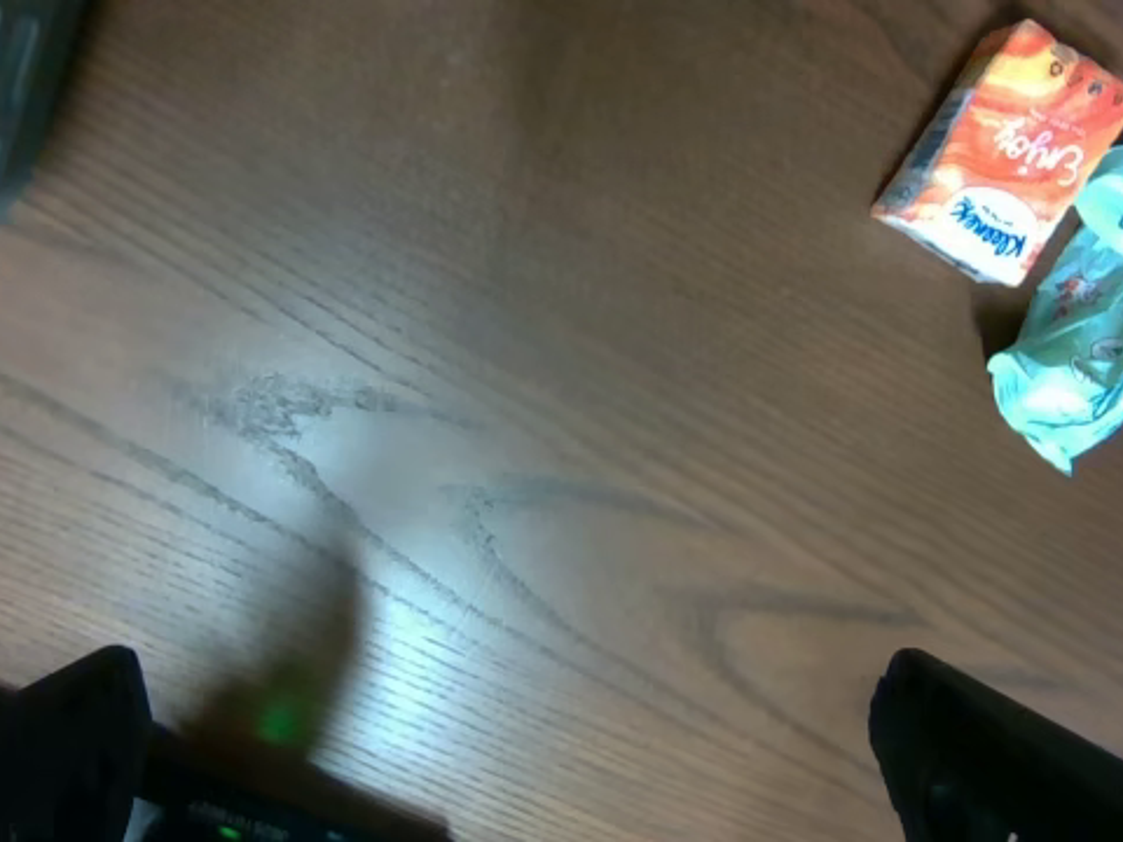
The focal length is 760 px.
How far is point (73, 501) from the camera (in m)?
0.31
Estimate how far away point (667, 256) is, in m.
0.29
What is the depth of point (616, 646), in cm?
33.8
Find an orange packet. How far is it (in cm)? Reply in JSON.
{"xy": [1035, 113], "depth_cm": 25.2}
